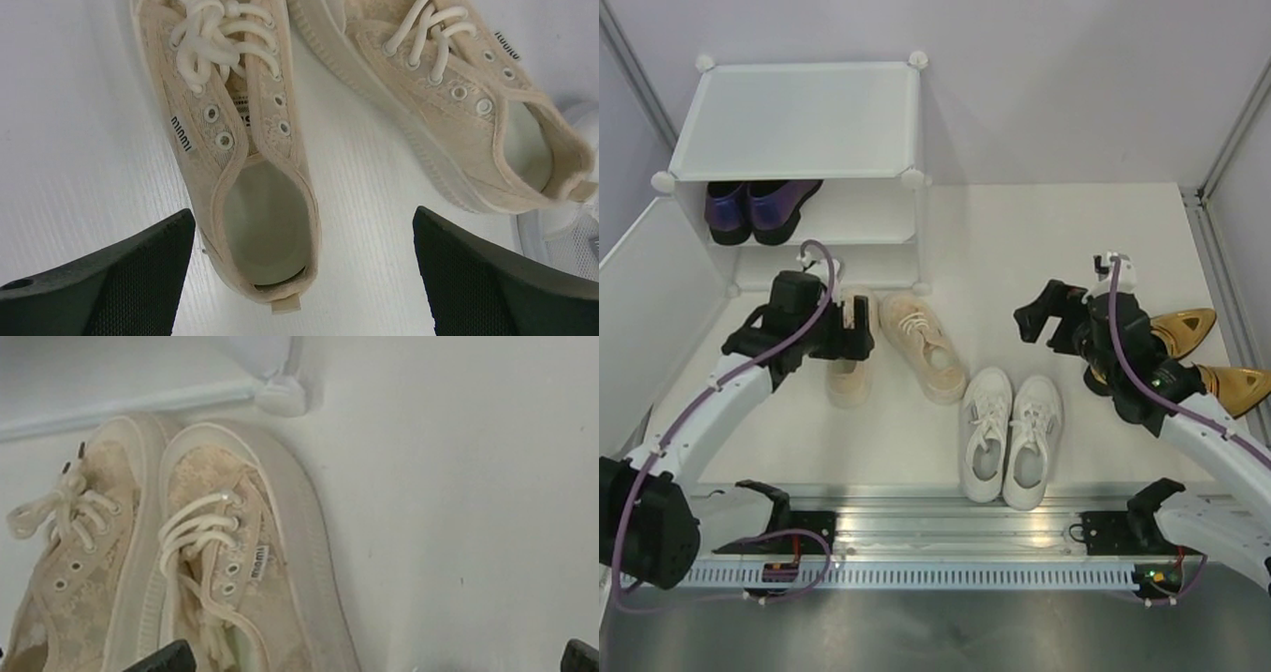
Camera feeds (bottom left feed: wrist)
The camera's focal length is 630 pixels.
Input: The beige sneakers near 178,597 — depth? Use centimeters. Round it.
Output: 35
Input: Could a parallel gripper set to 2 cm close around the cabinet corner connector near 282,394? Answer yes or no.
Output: No
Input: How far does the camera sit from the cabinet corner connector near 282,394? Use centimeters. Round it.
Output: 42
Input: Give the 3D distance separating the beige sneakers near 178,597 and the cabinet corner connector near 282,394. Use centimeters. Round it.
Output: 16
